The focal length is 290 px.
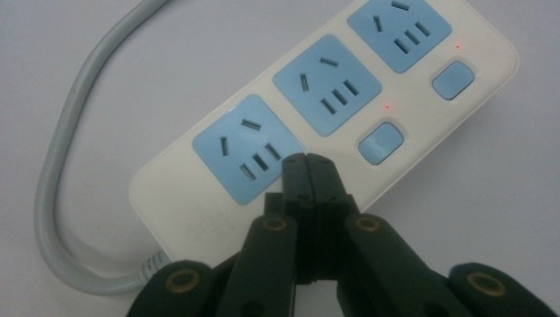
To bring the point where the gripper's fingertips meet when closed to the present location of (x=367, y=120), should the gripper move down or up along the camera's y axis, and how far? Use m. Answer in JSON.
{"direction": "up", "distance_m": 0.024}

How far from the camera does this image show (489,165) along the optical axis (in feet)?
0.463

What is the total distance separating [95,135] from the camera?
0.146m

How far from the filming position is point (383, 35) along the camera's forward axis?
0.400 ft

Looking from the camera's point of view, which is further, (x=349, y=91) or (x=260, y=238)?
(x=349, y=91)

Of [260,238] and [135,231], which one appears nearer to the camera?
[260,238]

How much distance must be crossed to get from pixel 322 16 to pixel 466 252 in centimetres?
14.1

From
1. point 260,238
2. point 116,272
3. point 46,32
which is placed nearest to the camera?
point 260,238

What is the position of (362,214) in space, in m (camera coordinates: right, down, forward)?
(0.022, 0.015, 0.075)

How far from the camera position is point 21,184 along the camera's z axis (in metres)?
0.142

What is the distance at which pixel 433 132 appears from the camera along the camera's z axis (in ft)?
0.376

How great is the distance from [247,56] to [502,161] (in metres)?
0.140

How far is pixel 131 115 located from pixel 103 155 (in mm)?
24

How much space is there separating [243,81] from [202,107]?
2.5 centimetres

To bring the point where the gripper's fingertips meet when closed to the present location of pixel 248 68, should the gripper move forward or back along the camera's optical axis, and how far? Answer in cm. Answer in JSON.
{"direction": "forward", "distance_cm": 4.0}

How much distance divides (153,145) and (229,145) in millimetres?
54

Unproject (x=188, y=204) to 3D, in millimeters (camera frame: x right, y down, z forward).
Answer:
(-35, 17, 110)

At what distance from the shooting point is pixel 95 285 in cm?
12.5

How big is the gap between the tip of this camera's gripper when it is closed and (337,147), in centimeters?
1.9

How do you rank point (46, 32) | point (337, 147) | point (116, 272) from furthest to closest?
point (46, 32), point (116, 272), point (337, 147)

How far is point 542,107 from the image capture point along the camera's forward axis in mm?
146

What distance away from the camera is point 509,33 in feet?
0.504

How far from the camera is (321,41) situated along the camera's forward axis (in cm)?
12.2

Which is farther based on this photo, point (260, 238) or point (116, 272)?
point (116, 272)

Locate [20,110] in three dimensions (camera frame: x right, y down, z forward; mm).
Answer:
(-135, -26, 149)

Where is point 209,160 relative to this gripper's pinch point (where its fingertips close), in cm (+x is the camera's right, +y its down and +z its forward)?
(-3.6, -0.8, 0.1)

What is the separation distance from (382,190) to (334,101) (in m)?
0.040
